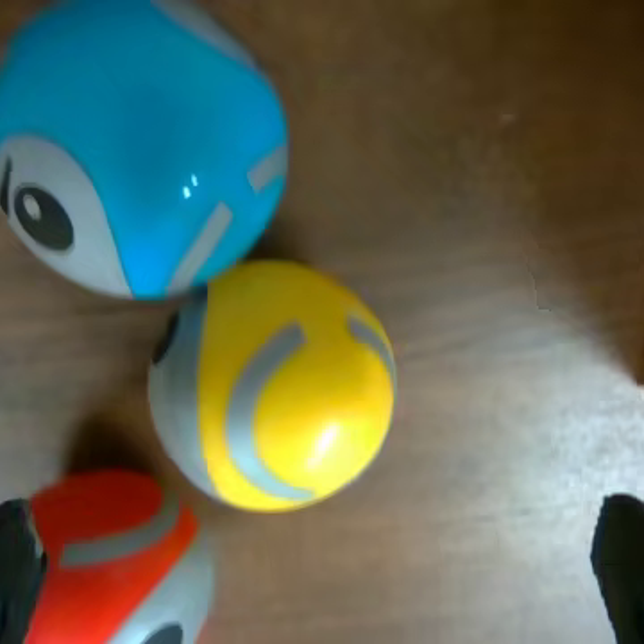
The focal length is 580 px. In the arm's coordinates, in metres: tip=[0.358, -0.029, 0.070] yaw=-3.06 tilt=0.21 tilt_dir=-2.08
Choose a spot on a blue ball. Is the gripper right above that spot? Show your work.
Blue ball: at (133, 124)
Where the gripper would land: (304, 446)
Error right in the picture ≈ -0.030 m
Error up in the picture ≈ 0.064 m
Picture right, in the arm's axes = (cos(yaw), sin(yaw)) = (cos(-3.06), sin(-3.06)) = (-0.997, -0.082)
Picture up, in the arm's axes = (-sin(yaw), cos(yaw)) = (0.082, -0.997)
Move = error right × picture right + error up × picture up = -0.030 × (-0.997, -0.082) + 0.064 × (0.082, -0.997) = (0.035, -0.061) m
New position = tip + move = (0.358, -0.029) + (0.035, -0.061) = (0.393, -0.090) m
Length of the move = √(0.035² + (-0.061)²) = 0.070 m
Lined up (within 0.02 m)? 0.070 ≥ 0.02, so no
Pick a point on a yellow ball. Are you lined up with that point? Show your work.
Yellow ball: at (272, 369)
Where the gripper would land: (304, 446)
Error right in the picture ≈ -0.007 m
Error up in the picture ≈ 0.017 m
Picture right, in the arm's axes = (cos(yaw), sin(yaw)) = (cos(-3.06), sin(-3.06)) = (-0.997, -0.082)
Picture up, in the arm's axes = (-sin(yaw), cos(yaw)) = (0.082, -0.997)
Move = error right × picture right + error up × picture up = -0.007 × (-0.997, -0.082) + 0.017 × (0.082, -0.997) = (0.008, -0.016) m
New position = tip + move = (0.358, -0.029) + (0.008, -0.016) = (0.366, -0.045) m
Length of the move = √(0.008² + (-0.016)²) = 0.018 m
Lined up (within 0.02 m)? 0.018 < 0.02, so yes
